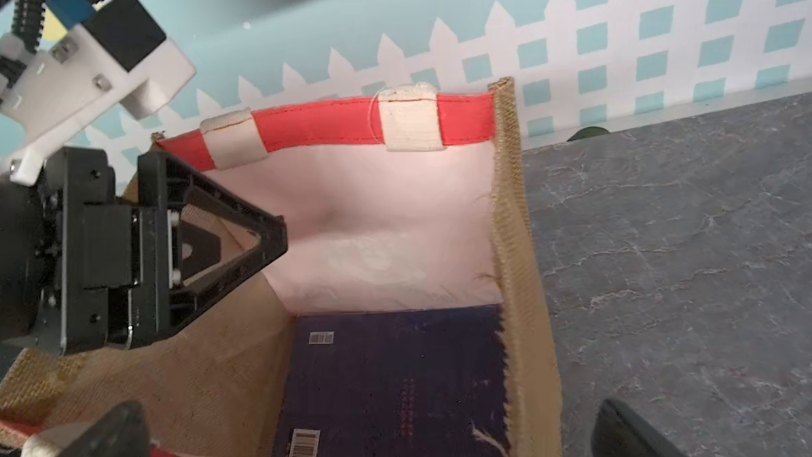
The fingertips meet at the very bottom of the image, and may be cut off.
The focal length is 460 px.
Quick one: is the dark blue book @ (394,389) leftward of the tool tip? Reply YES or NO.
NO.

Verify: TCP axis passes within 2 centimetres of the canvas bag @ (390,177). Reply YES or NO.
NO.

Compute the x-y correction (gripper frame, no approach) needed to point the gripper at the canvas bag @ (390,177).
0.9 centimetres to the right; 4.8 centimetres down.

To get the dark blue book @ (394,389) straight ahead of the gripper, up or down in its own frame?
Down.

